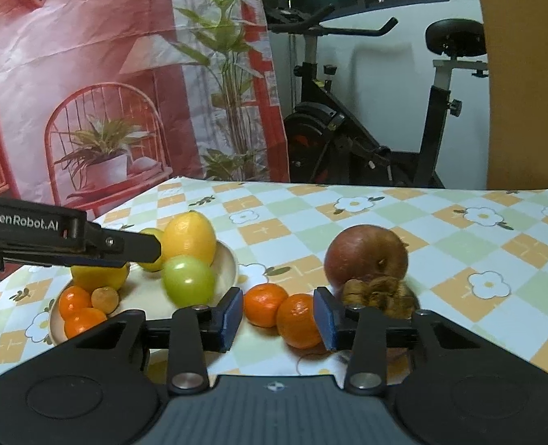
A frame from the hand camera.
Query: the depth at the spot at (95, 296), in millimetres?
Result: Approximately 243 millimetres
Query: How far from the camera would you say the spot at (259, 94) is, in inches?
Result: Approximately 44.5 inches
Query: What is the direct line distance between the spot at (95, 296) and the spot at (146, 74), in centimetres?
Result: Approximately 86.6 centimetres
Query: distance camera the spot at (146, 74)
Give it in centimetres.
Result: Approximately 85.4 centimetres
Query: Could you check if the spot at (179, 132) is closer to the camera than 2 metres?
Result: Yep
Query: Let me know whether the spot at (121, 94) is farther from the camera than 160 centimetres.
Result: Nope
